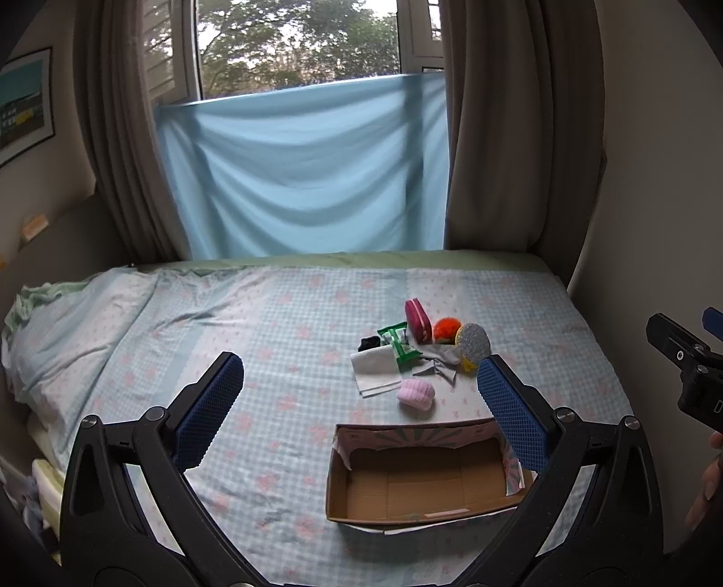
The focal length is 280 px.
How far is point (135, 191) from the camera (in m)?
0.859
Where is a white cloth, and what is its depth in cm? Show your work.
Pixel: (375, 367)
Edge pixels: (355, 376), (397, 364)
Size in pixels = sqrt((397 - 355)^2 + (376 - 364)^2) = 44 px
True size ≈ 9.9 cm
Distance = focal length * true size / size in pixels = 280 * 9.9 / 44 = 63.0 cm
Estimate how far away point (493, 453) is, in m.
0.411
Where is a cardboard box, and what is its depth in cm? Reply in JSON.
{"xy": [407, 477], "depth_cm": 40.2}
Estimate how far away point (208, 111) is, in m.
0.884
